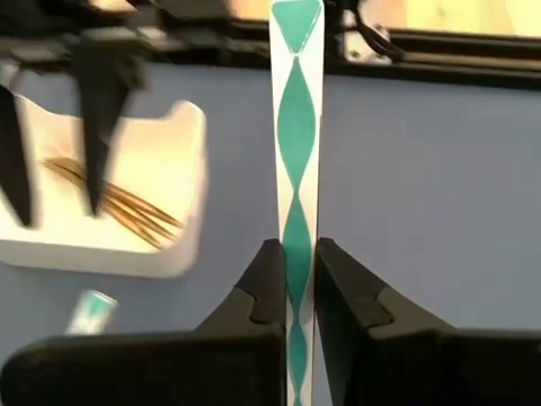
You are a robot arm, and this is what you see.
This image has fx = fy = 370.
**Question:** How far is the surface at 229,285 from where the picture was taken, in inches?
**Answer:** About 12.4 in

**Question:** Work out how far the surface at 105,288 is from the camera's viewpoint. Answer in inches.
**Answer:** About 12.3 in

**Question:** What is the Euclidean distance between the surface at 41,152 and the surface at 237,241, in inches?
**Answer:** About 8.8 in

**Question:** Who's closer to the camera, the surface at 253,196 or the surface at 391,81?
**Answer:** The surface at 253,196

